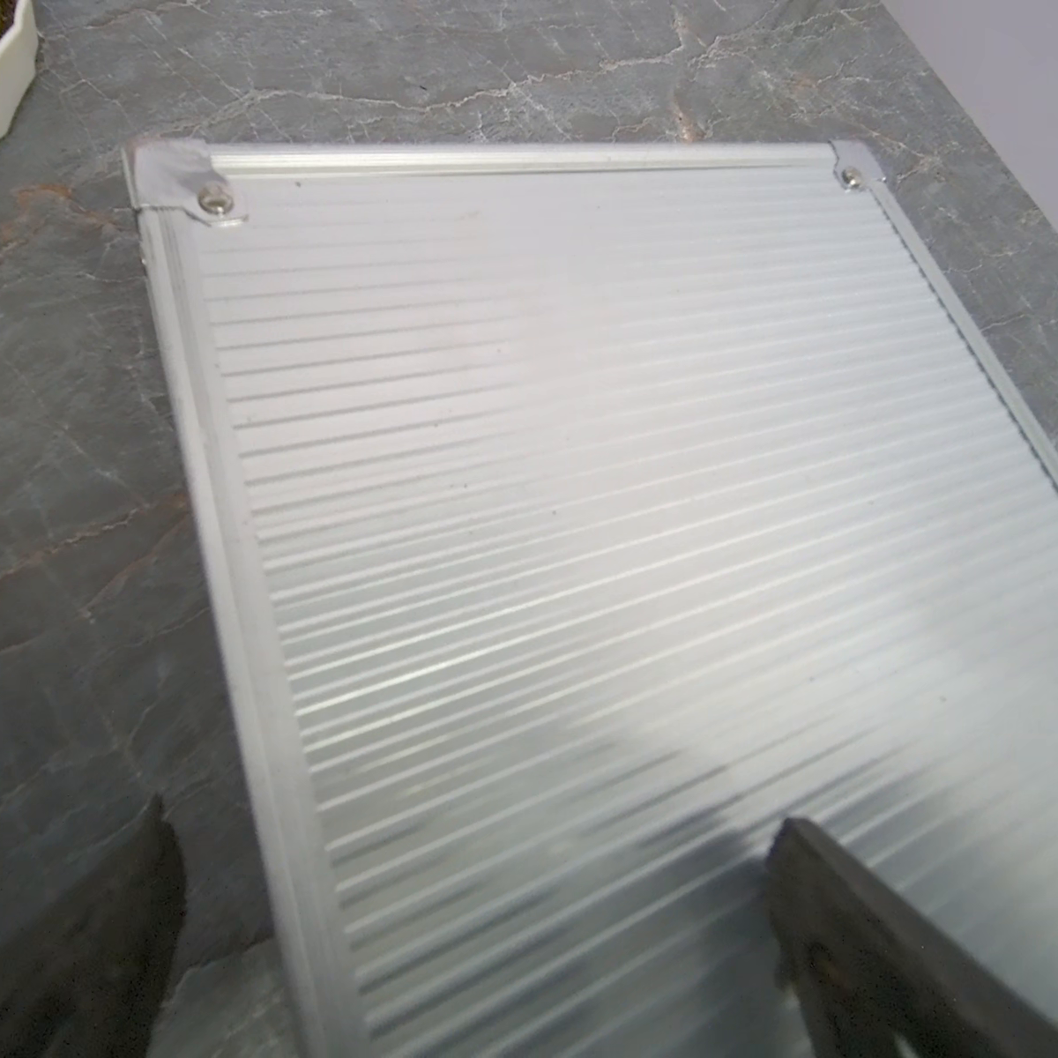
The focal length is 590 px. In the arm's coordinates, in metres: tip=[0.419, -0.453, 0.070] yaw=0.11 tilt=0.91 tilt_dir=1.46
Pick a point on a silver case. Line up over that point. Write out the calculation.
Silver case: pixel (614, 548)
Spot straight below the gripper: (458, 857)
Gap right in the image ≈ 0.028 m
Gap up in the image ≈ 0.049 m
Image right, in the arm's axes = (cos(yaw), sin(yaw)) = (cos(0.11), sin(0.11)) = (0.994, 0.110)
Image up, in the arm's axes = (-sin(yaw), cos(yaw)) = (-0.110, 0.994)
Move = gap right · image right + gap up · image up = 0.028 · (0.994, 0.110) + 0.049 · (-0.110, 0.994) = (0.022, 0.052) m
Goal = tip + move = (0.419, -0.453) + (0.022, 0.052) = (0.441, -0.401) m
Length of the move = √(0.022² + 0.052²) = 0.056 m
Already lined up (within 0.02 m)? 0.056 ≥ 0.02, so no
